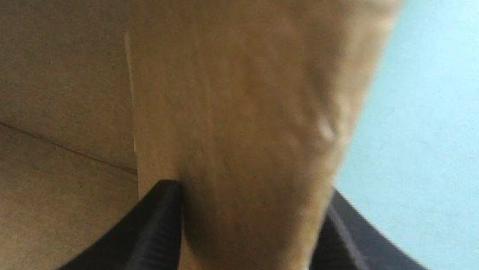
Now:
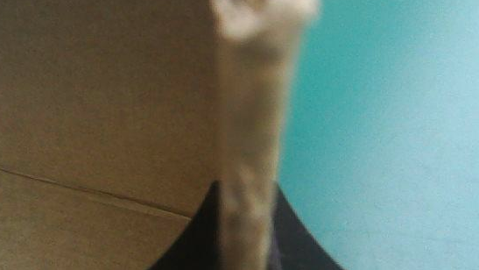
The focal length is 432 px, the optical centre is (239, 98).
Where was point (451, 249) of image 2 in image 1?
[453, 222]
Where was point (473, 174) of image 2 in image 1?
[470, 153]
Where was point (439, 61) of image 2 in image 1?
[432, 47]
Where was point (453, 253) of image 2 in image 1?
[455, 227]
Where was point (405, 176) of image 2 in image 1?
[404, 151]
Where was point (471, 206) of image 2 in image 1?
[470, 182]
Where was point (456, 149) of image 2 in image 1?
[453, 128]
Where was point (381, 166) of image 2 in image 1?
[380, 140]
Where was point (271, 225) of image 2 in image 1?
on the gripper
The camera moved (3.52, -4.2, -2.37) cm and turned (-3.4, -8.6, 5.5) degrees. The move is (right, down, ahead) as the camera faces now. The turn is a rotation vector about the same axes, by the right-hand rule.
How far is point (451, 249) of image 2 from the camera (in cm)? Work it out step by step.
In image 1: (453, 222)
Lens distortion: small
With the camera's turn undone = (453, 222) rotated by (3.4, 8.6, -5.5) degrees = (548, 179)
Parallax in x = 548 - 451 = 97 px
Pixels from centre = 548 - 239 = 309 px
Depth = (focal length × move right - pixels from centre × move ahead) / parallax = (432 × 3.52 - 309 × (-2.37)) / 97 = (1520.64 - (-732.33)) / 97 = 2252.97 / 97 = 23.2 cm
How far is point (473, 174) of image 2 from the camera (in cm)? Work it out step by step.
In image 1: (470, 153)
Lens distortion: small
With the camera's turn undone = (470, 153) rotated by (3.4, 8.6, -5.5) degrees = (564, 104)
Parallax in x = 564 - 473 = 91 px
Pixels from centre = 564 - 239 = 325 px
Depth = (focal length × move right - pixels from centre × move ahead) / parallax = (432 × 3.52 - 325 × (-2.37)) / 91 = (1520.64 - (-770.25)) / 91 = 2290.89 / 91 = 25.2 cm
